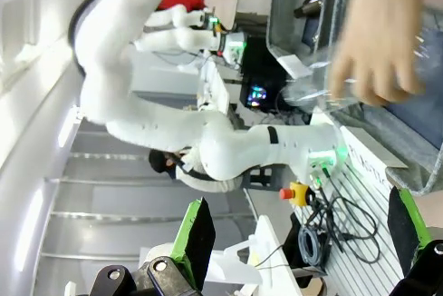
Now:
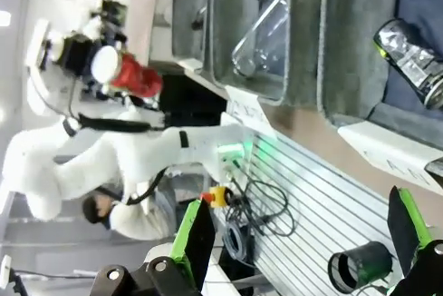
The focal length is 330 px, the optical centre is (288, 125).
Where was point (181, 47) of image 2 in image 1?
[279, 36]
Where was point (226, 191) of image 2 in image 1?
[309, 192]
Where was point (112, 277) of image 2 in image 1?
on the gripper
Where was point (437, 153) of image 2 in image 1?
out of view
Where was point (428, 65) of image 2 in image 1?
out of view
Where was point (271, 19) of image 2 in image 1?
hidden
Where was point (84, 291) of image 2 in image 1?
[138, 232]
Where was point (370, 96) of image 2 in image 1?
out of view
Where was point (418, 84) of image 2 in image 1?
out of view
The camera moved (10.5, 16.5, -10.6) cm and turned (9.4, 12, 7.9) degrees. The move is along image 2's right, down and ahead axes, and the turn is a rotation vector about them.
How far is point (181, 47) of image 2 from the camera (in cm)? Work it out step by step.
Match in image 1: (279, 36)
Lens distortion: too large to triangulate
Estimated depth ≈ 97.4 cm
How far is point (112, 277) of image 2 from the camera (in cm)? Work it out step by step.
Match in image 1: it moves with the camera, so can't triangulate
Estimated depth ≈ 9.6 cm
